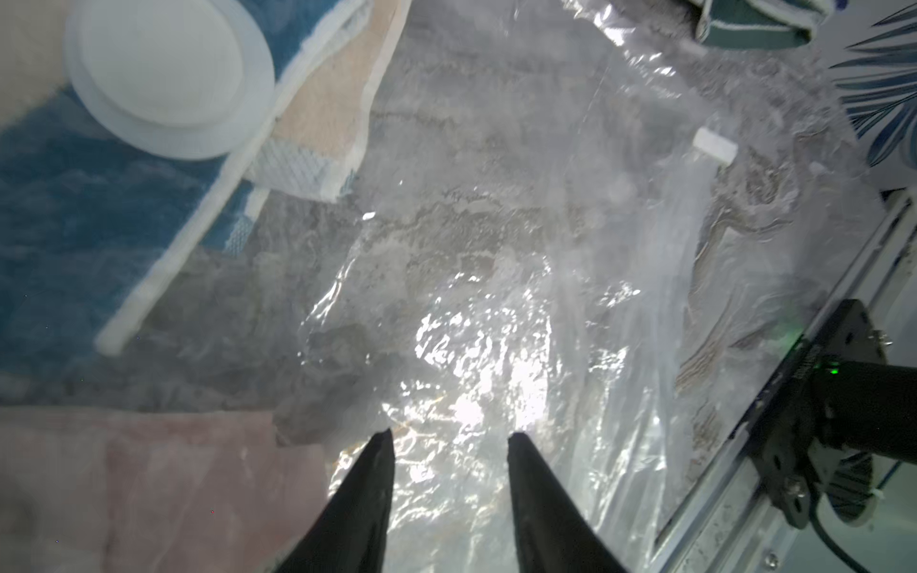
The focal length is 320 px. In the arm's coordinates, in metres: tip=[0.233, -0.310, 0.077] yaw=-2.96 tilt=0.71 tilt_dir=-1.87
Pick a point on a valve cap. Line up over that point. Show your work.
Valve cap: at (168, 74)
Spot straight below the gripper: (404, 405)
Error right in the image ≈ -0.087 m
Error up in the image ≈ 0.109 m
Image right, in the arm's axes = (cos(yaw), sin(yaw)) = (cos(-2.96), sin(-2.96)) = (-0.984, -0.181)
Image up, in the arm's axes = (-sin(yaw), cos(yaw)) = (0.181, -0.984)
Move = error right × image right + error up × image up = -0.087 × (-0.984, -0.181) + 0.109 × (0.181, -0.984) = (0.105, -0.092) m
Target = tip + move = (0.233, -0.310) + (0.105, -0.092) = (0.338, -0.402) m
Length of the move = √(0.105² + (-0.092)²) = 0.140 m
Already lined up (within 0.02 m)? 0.140 ≥ 0.02, so no
